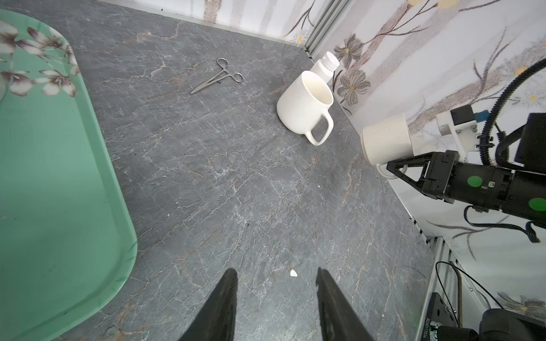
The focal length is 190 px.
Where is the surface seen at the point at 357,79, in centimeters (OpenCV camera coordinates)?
(25.8, -27.6, 63.2)

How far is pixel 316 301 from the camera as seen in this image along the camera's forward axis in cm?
7.2

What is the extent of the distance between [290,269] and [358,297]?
0.455 ft

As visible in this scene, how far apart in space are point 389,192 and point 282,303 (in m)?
0.429

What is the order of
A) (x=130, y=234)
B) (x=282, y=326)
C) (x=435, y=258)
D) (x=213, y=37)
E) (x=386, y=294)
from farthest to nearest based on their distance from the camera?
(x=435, y=258) → (x=213, y=37) → (x=386, y=294) → (x=282, y=326) → (x=130, y=234)

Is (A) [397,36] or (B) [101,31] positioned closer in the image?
(B) [101,31]

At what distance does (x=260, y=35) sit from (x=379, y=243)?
602mm

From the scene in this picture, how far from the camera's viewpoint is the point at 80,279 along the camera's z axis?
161mm

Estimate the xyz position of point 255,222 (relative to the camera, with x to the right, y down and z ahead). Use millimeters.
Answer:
(-34, 72, 274)

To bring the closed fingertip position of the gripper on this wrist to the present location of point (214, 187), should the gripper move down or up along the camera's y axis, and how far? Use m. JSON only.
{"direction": "up", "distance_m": 0.027}

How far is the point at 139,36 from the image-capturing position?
0.989ft

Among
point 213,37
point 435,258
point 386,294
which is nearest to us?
point 386,294

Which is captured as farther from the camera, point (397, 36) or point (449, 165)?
point (397, 36)

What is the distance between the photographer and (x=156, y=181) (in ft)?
0.744

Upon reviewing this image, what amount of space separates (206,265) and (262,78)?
36.8 cm

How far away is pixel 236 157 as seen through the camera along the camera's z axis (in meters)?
0.304

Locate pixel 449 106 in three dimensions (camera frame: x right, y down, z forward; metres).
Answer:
(0.444, -0.152, 0.495)

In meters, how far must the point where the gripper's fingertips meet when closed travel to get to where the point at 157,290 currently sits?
0.163

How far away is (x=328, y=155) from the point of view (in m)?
0.445

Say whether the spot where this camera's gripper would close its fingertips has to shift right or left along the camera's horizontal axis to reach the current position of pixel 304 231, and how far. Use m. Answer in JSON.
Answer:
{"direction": "right", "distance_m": 0.043}

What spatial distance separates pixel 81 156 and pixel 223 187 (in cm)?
15.0

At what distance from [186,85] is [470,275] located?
0.862m

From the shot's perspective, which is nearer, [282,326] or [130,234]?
[130,234]

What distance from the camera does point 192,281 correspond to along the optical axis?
205 millimetres

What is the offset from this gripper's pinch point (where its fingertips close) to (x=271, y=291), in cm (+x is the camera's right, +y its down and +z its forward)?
(-0.9, 9.7, 15.1)

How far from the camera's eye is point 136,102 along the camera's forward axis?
254 mm

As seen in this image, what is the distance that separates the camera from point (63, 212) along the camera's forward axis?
172 mm
